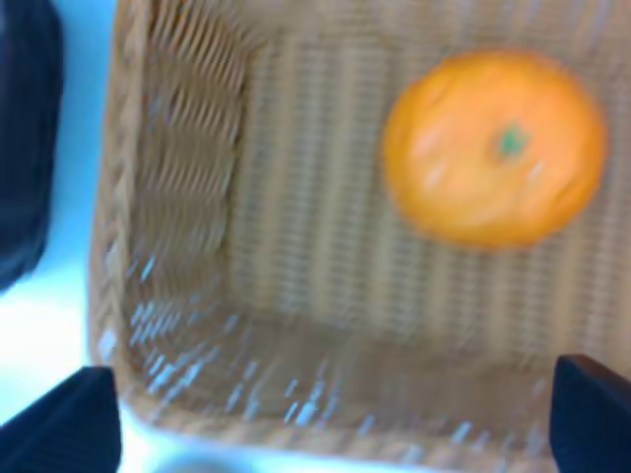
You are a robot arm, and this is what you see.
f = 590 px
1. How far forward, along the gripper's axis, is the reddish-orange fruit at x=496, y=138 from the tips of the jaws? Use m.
Around 0.093 m
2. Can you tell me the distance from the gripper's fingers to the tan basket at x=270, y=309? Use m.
Around 0.136 m
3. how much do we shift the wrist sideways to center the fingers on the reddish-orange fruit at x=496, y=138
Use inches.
2.2 in right
